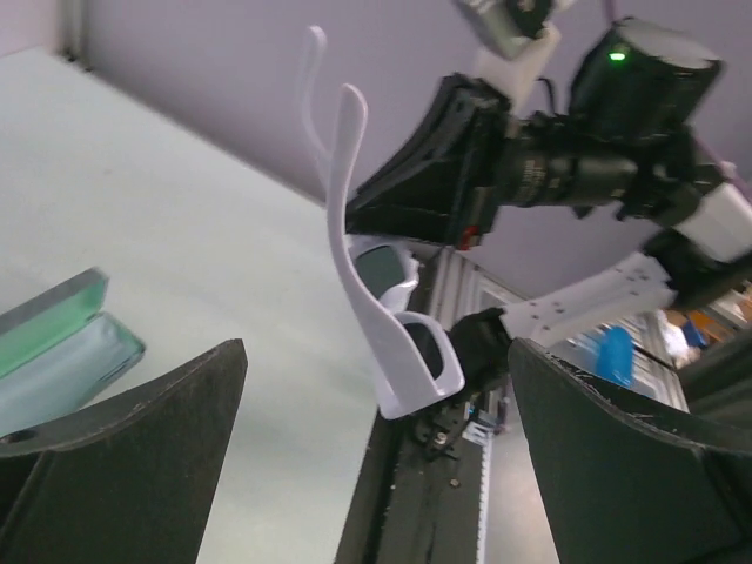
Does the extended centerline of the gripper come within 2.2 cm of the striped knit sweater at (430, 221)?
Not found
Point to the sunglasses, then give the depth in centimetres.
(390, 353), 21 cm
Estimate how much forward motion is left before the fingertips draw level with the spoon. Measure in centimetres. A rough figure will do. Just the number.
No spoon in view
